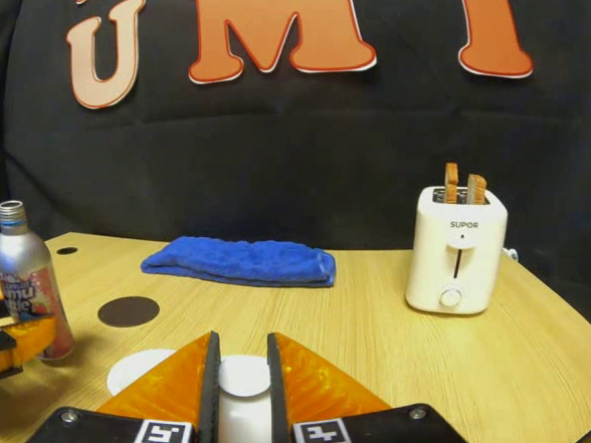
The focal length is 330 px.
Operator: distance from camera to pixel (236, 160)? Use a full sentence.
Robot: In camera coordinates, pixel (236, 160) has a depth of 62.6 centimetres.
Operator: What's the range from the camera to pixel (306, 67)? Use a full sentence.
Robot: Looking through the camera, pixel (306, 67) is about 51.7 centimetres away.
Operator: Which is at less depth: pixel (474, 354) or pixel (456, 330)? Use a full sentence.
Robot: Comparing pixel (474, 354) with pixel (456, 330), the nearer to the camera is pixel (474, 354).
Operator: Pixel (334, 157) or pixel (202, 224), farther from camera? Use a full sentence.
Robot: As for pixel (334, 157) and pixel (202, 224), the farther away is pixel (202, 224).
Operator: Between pixel (474, 354) and pixel (456, 330), how far is it? Use a full sentence.
Robot: Between pixel (456, 330) and pixel (474, 354), the distance is 5.6 centimetres.
Operator: Is pixel (401, 40) more distant from the camera than 20 centimetres? (Y/N)
Robot: Y
